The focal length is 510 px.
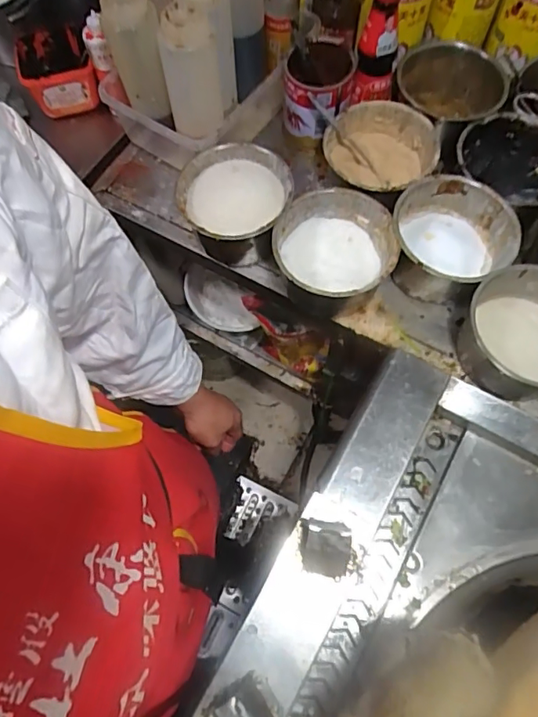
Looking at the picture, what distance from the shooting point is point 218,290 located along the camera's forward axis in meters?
1.097

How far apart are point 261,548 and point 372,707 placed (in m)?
0.961

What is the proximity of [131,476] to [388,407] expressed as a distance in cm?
38.9

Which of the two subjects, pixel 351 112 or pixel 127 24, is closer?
pixel 127 24

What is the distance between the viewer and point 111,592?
0.309 metres

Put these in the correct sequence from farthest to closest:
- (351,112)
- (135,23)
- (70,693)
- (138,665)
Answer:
1. (351,112)
2. (135,23)
3. (138,665)
4. (70,693)

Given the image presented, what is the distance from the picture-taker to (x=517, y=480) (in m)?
0.629

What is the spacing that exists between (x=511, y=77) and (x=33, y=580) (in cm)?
86.0

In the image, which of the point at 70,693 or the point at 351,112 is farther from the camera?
the point at 351,112

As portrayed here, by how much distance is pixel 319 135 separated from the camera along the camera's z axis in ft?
2.442

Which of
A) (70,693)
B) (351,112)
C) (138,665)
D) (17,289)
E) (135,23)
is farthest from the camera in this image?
(351,112)

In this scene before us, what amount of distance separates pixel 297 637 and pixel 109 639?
30.9cm

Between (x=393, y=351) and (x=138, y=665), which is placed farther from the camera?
(x=393, y=351)

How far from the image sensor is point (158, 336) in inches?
19.98

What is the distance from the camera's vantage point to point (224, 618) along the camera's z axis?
50.26 inches

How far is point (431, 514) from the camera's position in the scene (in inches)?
24.45

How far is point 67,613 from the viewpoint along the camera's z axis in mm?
284

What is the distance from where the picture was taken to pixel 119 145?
0.823 meters

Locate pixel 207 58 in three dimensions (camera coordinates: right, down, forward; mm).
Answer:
(-75, -370, 611)

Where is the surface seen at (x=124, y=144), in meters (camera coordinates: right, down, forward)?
(-0.237, -0.353, 0.819)

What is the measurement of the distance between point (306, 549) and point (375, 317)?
0.304 m

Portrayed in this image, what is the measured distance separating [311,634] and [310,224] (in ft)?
1.664

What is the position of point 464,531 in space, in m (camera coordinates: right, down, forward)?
(0.230, 0.202, 0.618)
